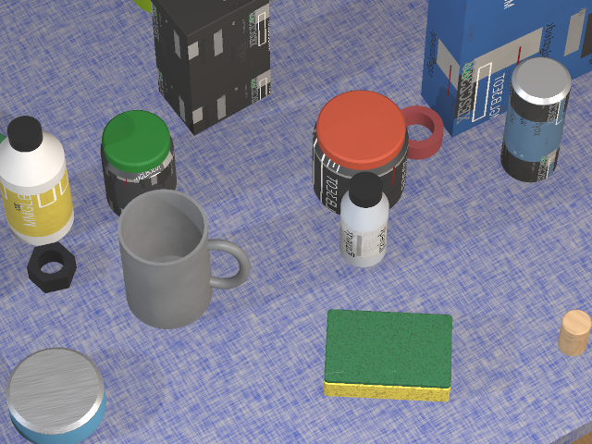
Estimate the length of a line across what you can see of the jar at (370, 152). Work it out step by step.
Real span: about 8.5 cm
Opposite edges: (313, 151), (407, 153)
Apparent span = sqrt((407 - 313)^2 + (153 - 151)^2) = 94 px
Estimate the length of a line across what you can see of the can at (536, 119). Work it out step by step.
Real span: about 5.2 cm
Opposite edges: (506, 115), (564, 124)
Apparent span = sqrt((564 - 506)^2 + (124 - 115)^2) = 59 px
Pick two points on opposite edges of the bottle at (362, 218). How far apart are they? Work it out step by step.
Real span: about 4.2 cm
Opposite edges: (340, 218), (387, 220)
Apparent span = sqrt((387 - 340)^2 + (220 - 218)^2) = 47 px
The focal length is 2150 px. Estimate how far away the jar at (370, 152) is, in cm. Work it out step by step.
Distance = focal length * real span / apparent span = 2150 * 8.5 / 94 = 194.4 cm
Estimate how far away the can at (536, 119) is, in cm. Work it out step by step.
Distance = focal length * real span / apparent span = 2150 * 5.2 / 59 = 189.5 cm
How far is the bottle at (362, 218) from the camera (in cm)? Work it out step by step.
Distance = focal length * real span / apparent span = 2150 * 4.2 / 47 = 192.1 cm
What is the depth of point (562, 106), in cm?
192.1
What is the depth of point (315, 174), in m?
1.974
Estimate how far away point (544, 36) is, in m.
1.984
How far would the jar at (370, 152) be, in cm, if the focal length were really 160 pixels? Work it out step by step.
Distance = focal length * real span / apparent span = 160 * 8.5 / 94 = 14.5 cm
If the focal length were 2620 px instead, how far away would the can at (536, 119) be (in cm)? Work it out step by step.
Distance = focal length * real span / apparent span = 2620 * 5.2 / 59 = 230.9 cm
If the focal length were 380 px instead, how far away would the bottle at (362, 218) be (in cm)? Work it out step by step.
Distance = focal length * real span / apparent span = 380 * 4.2 / 47 = 34.0 cm
